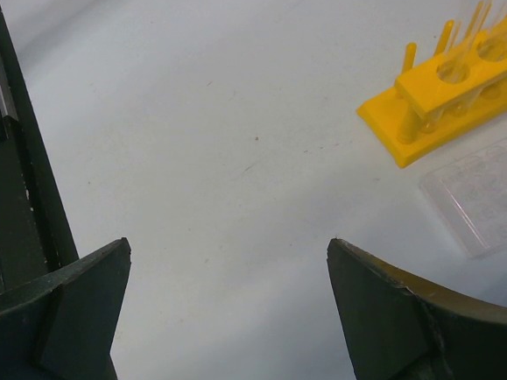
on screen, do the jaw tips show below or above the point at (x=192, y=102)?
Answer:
below
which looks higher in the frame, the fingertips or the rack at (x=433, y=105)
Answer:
the rack at (x=433, y=105)
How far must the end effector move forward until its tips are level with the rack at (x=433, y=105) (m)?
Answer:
0.134 m
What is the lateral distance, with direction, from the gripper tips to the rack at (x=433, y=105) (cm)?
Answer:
15.0 cm right
